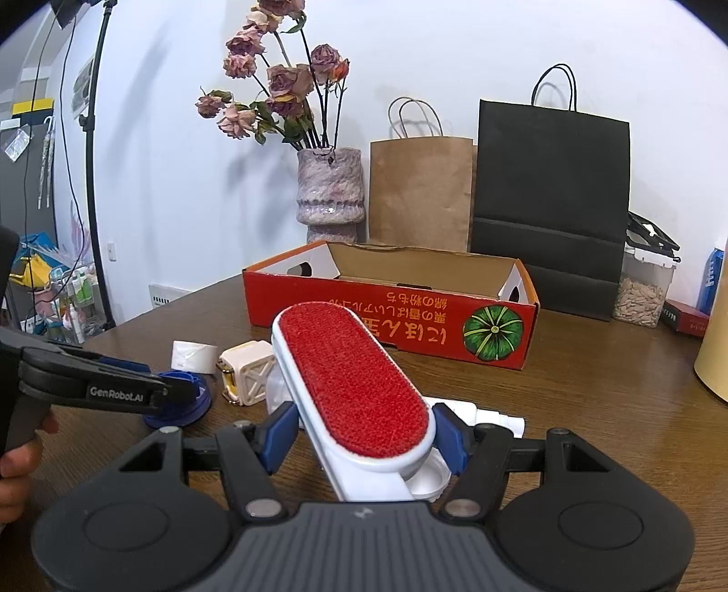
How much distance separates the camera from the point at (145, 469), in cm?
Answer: about 6.7 cm
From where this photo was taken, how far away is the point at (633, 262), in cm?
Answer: about 39.5 cm
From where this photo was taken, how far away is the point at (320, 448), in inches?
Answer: about 4.7 in
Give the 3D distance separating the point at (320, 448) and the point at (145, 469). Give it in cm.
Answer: about 6.6 cm
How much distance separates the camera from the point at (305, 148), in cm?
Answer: about 55.0 cm
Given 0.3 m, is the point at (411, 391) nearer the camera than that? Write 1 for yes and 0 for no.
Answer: 1
